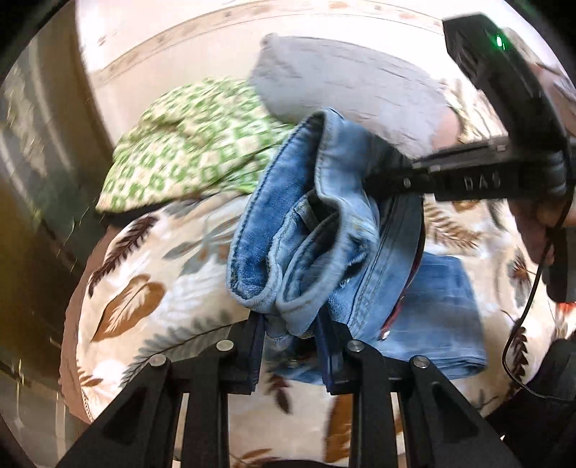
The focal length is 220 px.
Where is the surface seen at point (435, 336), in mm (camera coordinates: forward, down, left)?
(200, 102, -172)

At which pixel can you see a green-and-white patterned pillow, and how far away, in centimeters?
(187, 151), 45.0 centimeters

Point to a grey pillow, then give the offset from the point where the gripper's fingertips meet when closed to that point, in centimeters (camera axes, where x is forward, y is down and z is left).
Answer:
(353,86), offset (31.3, -45.2, -17.4)

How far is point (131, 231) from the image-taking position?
379mm

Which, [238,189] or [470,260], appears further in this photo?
[238,189]

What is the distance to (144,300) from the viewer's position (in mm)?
295

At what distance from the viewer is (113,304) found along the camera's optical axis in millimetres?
288

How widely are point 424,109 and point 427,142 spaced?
10.8 cm

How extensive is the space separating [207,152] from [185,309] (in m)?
0.334

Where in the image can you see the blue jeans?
[317, 223]

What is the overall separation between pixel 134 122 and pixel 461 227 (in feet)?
4.193

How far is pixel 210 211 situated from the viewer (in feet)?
1.394

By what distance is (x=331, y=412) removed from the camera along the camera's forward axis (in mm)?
188

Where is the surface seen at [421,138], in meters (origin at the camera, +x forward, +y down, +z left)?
(0.444, -0.282, -0.350)

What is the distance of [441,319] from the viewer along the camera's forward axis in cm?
21.0

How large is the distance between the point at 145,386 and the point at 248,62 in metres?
0.962

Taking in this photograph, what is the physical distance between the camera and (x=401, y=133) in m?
0.446

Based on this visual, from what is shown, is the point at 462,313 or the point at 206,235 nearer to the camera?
the point at 462,313

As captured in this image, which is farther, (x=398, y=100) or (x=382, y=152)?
(x=398, y=100)

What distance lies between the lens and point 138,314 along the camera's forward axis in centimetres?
27.6
